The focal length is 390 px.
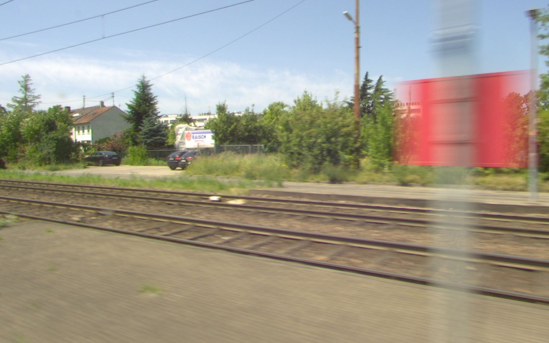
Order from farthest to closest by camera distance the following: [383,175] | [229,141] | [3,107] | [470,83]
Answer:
[3,107]
[229,141]
[383,175]
[470,83]

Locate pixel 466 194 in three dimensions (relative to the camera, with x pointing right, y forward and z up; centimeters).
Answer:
(86, 171, -10)

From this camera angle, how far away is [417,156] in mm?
1952

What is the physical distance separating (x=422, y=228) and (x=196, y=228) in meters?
4.67

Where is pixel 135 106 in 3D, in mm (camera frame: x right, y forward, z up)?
(-15032, 44041, 6831)

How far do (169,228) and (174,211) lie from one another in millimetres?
1873

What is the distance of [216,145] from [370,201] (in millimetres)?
24793

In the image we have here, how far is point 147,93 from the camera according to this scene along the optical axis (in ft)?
148

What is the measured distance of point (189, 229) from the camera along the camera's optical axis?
8.42m

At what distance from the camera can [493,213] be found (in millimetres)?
8752

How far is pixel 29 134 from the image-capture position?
38228 mm

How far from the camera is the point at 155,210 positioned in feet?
35.4

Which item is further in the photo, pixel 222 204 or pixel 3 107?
pixel 3 107

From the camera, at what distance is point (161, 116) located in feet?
151

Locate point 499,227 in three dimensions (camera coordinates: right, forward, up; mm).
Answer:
(4702, 7924, -1123)

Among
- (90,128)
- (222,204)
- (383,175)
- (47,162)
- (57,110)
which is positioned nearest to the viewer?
(222,204)

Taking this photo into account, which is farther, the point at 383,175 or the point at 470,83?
the point at 383,175

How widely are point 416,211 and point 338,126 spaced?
446 inches

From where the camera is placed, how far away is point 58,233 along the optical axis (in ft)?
22.8

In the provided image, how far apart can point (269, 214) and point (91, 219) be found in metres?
4.22

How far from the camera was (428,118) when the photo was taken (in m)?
1.91

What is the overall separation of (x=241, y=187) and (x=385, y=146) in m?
8.41

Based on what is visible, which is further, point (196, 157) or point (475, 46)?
point (196, 157)
